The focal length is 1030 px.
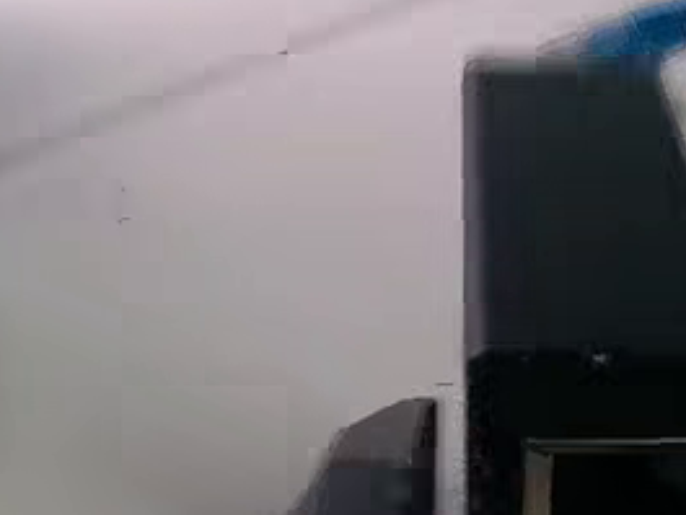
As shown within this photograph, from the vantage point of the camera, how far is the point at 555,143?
0.282ft

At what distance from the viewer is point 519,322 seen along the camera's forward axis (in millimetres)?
68

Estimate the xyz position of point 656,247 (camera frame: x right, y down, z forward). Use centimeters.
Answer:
(2.3, -0.1, 7.3)

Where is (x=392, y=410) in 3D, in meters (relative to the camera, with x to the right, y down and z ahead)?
(0.004, 0.013, 0.088)

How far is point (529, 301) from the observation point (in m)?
0.070

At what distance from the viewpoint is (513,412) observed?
2.65 inches

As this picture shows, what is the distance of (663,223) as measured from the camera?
76 millimetres

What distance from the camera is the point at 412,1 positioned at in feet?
0.885

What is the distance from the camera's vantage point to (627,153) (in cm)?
8.4

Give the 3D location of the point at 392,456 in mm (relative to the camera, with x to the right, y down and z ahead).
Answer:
(4, 16, 80)

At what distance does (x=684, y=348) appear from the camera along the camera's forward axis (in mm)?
64

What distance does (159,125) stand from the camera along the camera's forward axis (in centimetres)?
21.8
